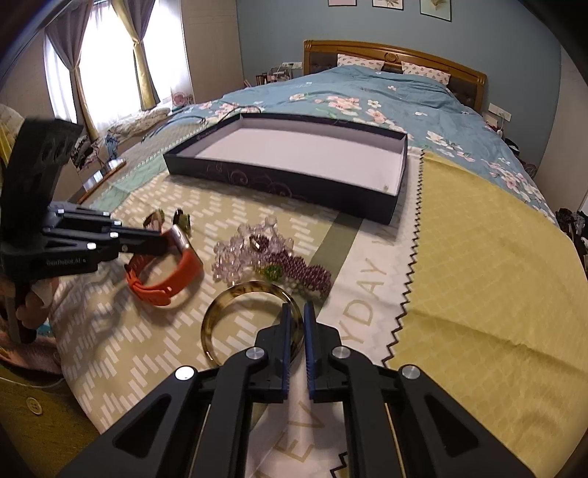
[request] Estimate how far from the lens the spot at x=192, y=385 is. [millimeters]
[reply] 59 mm
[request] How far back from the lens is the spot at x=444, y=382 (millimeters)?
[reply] 98 mm
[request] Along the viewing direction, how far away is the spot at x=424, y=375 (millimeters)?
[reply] 60 mm
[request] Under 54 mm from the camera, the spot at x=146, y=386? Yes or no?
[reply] No
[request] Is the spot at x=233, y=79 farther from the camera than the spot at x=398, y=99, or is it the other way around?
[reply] The spot at x=233, y=79
